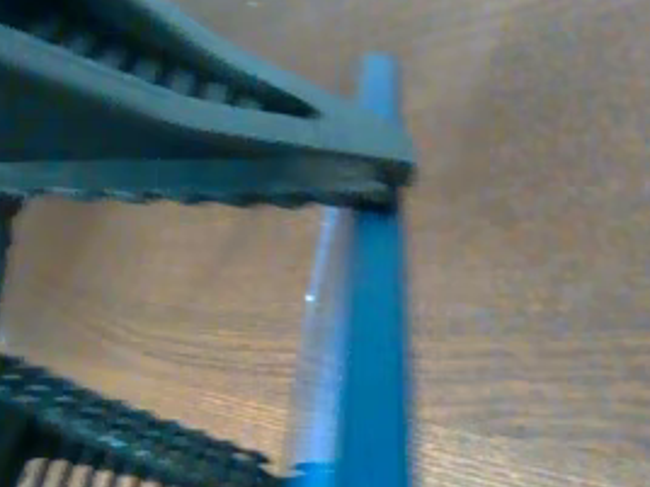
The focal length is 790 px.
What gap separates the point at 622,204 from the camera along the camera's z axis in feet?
0.918

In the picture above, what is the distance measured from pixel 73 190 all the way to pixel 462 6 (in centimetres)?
32.6

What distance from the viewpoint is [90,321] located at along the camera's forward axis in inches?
23.27

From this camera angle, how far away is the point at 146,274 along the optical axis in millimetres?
545

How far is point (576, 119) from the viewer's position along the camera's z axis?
309mm

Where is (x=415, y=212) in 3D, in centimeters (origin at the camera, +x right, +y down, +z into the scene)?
(4.1, -1.4, 35.9)

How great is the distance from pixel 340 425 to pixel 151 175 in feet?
0.136

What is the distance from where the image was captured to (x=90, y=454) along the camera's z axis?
0.163 meters

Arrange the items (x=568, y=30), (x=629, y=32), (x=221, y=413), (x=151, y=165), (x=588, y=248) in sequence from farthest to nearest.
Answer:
(x=221, y=413) → (x=568, y=30) → (x=629, y=32) → (x=588, y=248) → (x=151, y=165)

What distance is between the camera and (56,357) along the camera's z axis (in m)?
0.617

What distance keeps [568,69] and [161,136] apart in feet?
0.858

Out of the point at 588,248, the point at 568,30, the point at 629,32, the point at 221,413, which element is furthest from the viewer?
the point at 221,413

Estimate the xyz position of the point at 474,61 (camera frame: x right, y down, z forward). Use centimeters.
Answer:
(6.8, -8.2, 36.6)

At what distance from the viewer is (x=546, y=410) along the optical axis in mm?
272

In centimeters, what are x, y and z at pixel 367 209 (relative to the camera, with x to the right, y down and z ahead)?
(0.6, -0.5, 11.1)

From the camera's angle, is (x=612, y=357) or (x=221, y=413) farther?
(x=221, y=413)

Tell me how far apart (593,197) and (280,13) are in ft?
0.980

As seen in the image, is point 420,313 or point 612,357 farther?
point 420,313

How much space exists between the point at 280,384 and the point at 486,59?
182 mm

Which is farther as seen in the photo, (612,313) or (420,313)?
(420,313)

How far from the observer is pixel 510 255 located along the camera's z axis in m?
0.310

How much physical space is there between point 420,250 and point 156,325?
225 mm

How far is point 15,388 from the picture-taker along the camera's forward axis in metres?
0.169
